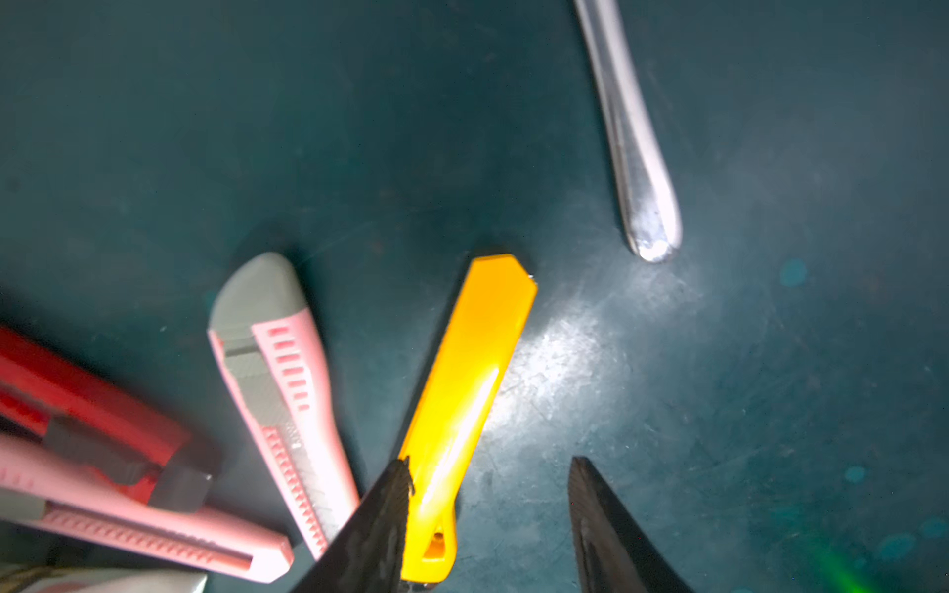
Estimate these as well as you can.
gripper translation to the yellow plastic art knife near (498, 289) (metres; count left and down and forward as positive) = (-0.006, -0.037, 0.041)
